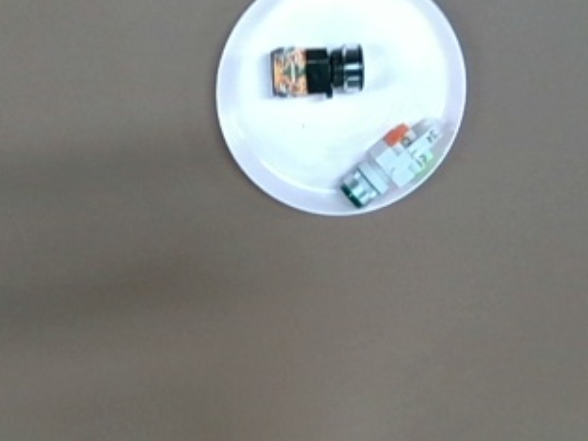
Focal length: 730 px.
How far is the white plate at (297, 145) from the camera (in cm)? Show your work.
Physical size ≈ 18.5 cm
Edge pixels: (216, 90), (464, 90)
Size in the image = 464 - 216 = 248 px
Distance from the camera = focal length * physical size / size in the image = 730 * 18.5 / 248 = 54.5 cm
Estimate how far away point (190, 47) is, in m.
0.550
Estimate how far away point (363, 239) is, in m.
0.584
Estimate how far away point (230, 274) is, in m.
0.592
